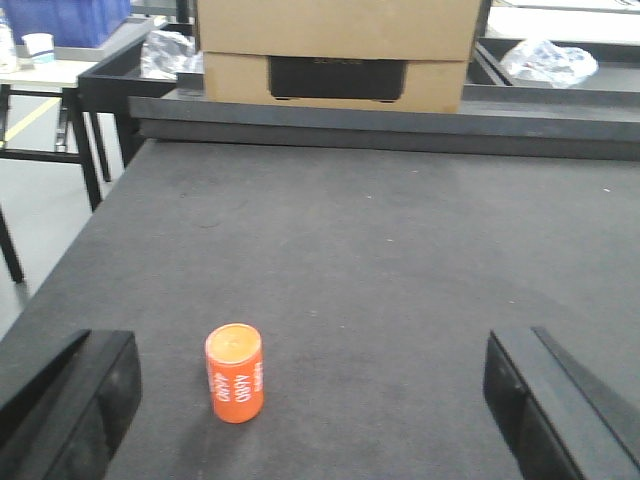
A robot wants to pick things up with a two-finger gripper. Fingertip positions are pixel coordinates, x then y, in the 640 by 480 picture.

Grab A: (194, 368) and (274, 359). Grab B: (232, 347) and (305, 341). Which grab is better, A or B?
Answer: A

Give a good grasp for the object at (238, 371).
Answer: [[195, 374], [273, 363]]

